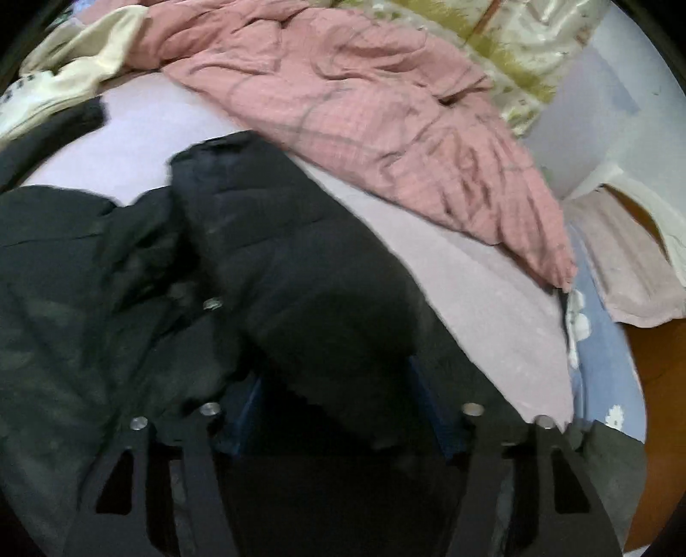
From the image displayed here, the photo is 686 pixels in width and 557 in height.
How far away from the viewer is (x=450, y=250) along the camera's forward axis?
0.905 ft

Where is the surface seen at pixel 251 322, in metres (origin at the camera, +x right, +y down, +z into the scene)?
(-0.040, 0.016, 0.114)

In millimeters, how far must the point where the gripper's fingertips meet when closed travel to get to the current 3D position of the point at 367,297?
34

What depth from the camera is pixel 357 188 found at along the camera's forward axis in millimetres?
262

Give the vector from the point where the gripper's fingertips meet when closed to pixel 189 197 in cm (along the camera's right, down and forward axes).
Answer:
(-9.0, -9.0, 0.1)

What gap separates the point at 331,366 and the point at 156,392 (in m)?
0.083

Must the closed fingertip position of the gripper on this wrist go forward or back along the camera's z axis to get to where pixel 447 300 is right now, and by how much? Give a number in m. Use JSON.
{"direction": "forward", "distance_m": 0.106}

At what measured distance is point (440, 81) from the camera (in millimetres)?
338

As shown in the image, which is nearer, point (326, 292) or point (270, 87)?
point (326, 292)

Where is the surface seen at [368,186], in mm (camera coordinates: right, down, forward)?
(29, -106, 258)

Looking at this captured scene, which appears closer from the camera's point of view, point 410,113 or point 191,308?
point 191,308

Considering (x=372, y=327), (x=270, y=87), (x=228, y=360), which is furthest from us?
(x=270, y=87)

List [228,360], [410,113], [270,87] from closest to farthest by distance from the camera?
[228,360] < [270,87] < [410,113]

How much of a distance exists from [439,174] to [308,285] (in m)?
0.240

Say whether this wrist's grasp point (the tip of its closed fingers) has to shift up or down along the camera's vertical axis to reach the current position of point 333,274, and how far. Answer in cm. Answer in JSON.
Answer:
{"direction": "up", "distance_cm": 4.3}

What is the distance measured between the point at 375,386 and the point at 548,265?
355mm

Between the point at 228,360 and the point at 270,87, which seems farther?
the point at 270,87

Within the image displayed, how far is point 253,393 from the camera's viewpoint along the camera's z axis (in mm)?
85

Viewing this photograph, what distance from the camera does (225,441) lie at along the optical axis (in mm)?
62

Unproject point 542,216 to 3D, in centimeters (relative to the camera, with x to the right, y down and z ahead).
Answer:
(27.8, -9.9, 27.5)

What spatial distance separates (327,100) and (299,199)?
0.628 ft

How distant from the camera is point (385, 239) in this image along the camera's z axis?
24.1cm

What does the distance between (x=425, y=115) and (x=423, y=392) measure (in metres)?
0.348

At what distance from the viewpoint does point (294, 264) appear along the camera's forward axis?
0.414 ft

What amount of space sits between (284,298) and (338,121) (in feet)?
0.715

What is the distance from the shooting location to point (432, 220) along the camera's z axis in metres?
0.283

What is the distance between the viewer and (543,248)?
11.34 inches
